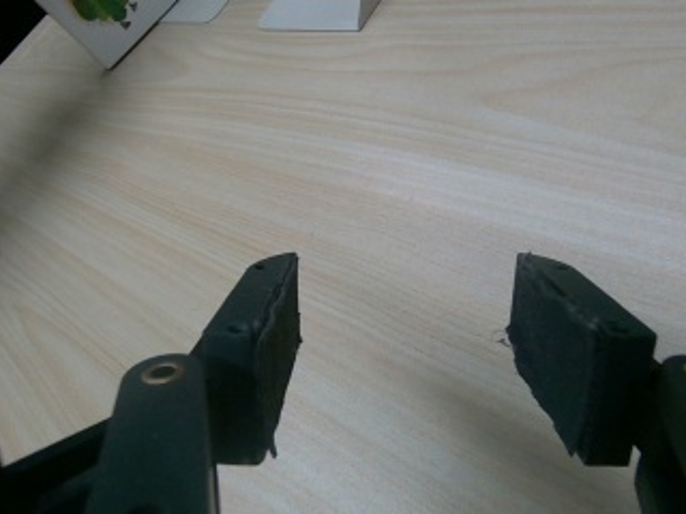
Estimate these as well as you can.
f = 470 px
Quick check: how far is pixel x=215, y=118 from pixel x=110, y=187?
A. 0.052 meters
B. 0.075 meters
B

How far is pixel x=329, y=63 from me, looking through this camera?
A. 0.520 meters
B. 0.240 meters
B

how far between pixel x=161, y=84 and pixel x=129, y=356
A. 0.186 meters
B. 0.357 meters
A

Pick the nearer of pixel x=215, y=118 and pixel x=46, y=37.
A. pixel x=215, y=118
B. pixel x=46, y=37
A

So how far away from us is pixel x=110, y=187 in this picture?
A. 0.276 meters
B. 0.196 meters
A

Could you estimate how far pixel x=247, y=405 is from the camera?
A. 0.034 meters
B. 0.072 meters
B

